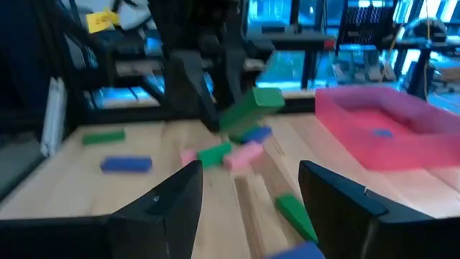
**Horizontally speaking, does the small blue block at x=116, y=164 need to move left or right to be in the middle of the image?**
right

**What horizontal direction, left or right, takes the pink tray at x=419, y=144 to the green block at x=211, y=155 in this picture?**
left

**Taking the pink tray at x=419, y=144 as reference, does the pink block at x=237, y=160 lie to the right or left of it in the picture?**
left

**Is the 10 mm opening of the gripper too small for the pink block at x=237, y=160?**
yes

